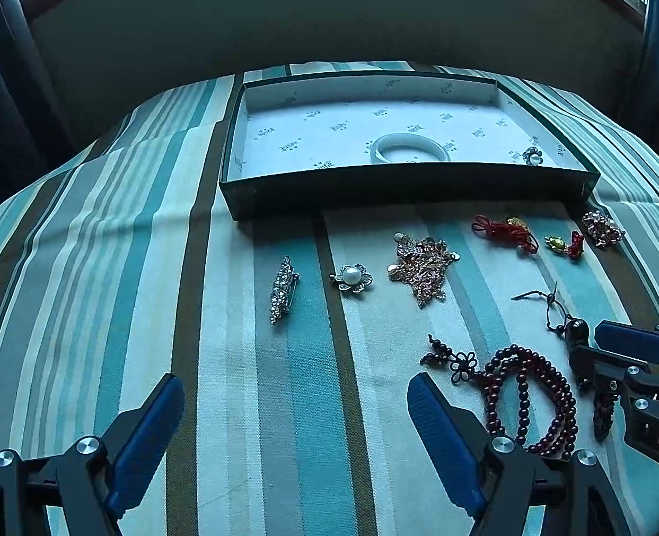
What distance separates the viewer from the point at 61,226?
0.240 m

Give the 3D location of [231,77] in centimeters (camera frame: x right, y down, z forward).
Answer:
(-16.5, -34.6, 49.6)

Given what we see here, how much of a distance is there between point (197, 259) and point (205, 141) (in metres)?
0.171

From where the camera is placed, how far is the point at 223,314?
0.179 meters

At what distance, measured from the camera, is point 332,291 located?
0.613ft

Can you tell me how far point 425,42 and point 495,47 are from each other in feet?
0.725

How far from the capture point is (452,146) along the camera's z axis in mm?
284

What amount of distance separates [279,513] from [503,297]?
6.73 inches

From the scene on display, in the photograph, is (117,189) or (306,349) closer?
(306,349)

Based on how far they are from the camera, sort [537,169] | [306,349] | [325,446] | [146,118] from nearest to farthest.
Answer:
[325,446], [306,349], [537,169], [146,118]

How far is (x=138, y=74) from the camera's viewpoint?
60.8cm

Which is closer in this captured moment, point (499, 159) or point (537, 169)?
point (537, 169)

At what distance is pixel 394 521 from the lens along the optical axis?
4.29 inches

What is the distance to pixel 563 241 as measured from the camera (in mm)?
203

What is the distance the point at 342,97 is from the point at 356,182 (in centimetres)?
20.3

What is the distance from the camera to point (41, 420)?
0.419 feet

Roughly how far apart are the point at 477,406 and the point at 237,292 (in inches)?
5.84

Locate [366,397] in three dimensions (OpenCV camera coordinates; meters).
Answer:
(0.018, 0.062, 0.147)

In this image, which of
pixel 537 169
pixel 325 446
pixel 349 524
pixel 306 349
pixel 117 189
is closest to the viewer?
pixel 349 524

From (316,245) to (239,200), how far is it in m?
0.060

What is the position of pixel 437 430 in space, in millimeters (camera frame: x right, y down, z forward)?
(33, 47, 85)

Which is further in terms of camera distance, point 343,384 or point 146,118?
point 146,118

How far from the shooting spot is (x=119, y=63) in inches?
22.35
